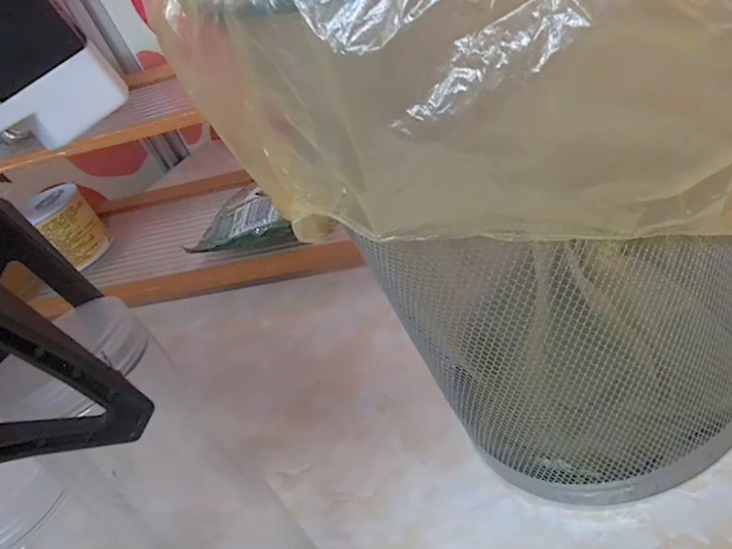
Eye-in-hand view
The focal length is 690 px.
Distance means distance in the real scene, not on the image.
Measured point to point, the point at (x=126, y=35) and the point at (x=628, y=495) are 33.9 inches apart.
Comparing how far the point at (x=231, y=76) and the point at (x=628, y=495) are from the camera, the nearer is the point at (x=231, y=76).
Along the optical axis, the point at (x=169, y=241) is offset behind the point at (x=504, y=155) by 22.3 inches.
